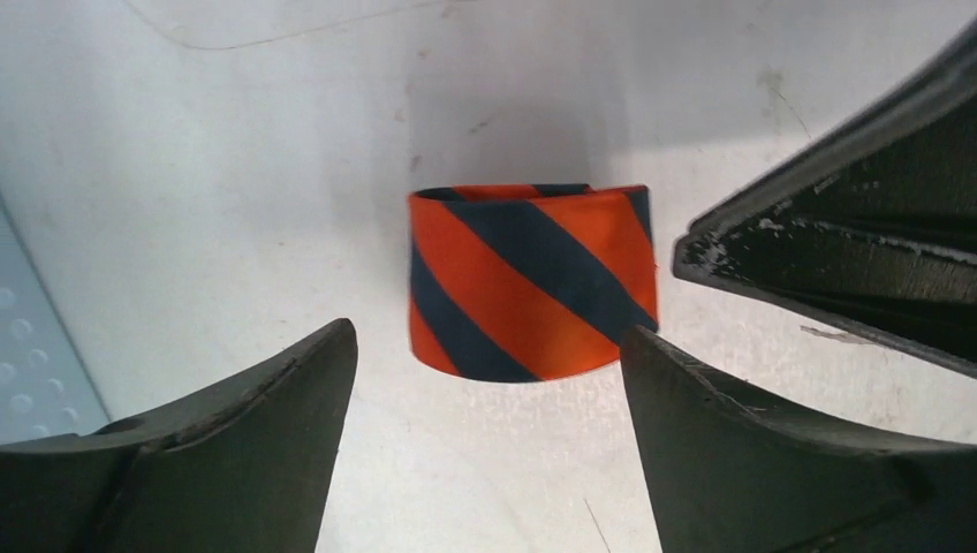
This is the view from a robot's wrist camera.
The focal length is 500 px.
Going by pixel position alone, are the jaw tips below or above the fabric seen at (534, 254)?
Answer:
below
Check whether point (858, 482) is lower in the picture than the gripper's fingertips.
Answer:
yes
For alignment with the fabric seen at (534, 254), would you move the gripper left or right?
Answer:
right
